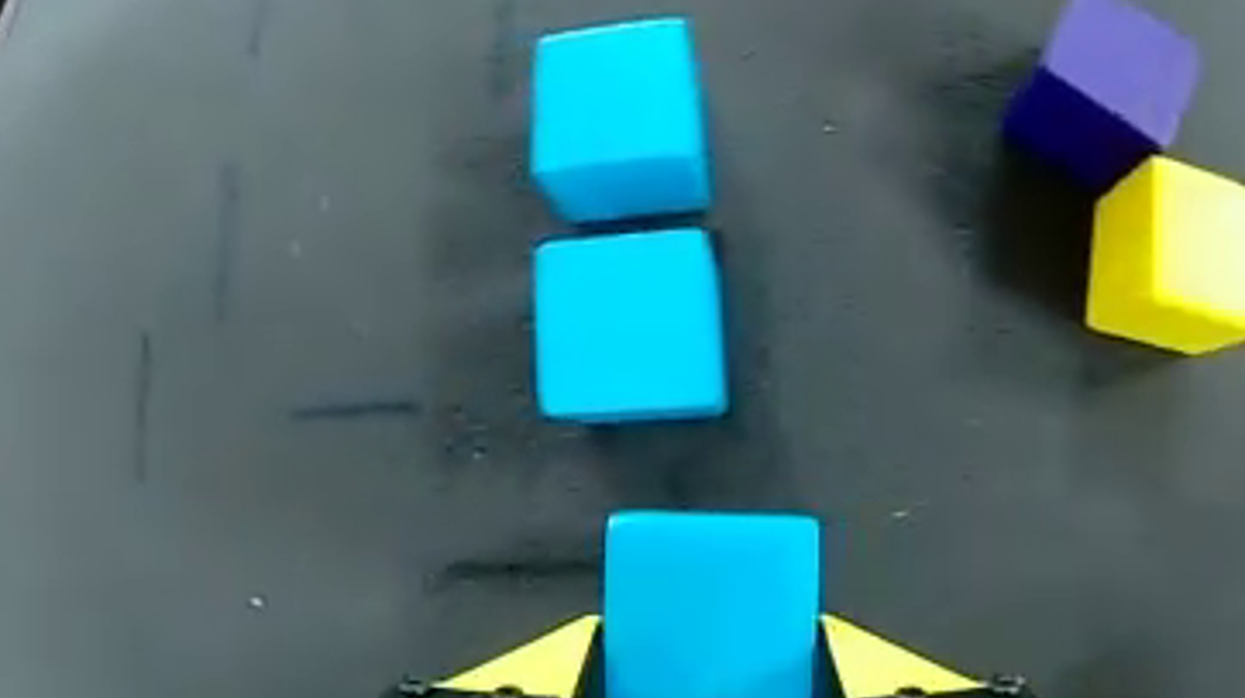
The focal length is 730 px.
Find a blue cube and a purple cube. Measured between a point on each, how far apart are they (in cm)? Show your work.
Blue cube: pixel (710, 593), depth ≈ 9.5 cm
Purple cube: pixel (1105, 97), depth ≈ 12.0 cm
Difference in the image plane ≈ 11.3 cm
Depth difference = 12.0 - 9.5 = 2.5 cm
Straight-line distance = sqrt(difference in the image plane^2 + depth difference^2) = sqrt(11.3^2 + 2.5^2) = 11.6 cm
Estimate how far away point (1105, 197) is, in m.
0.140
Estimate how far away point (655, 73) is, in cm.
12.7
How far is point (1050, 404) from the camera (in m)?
0.142
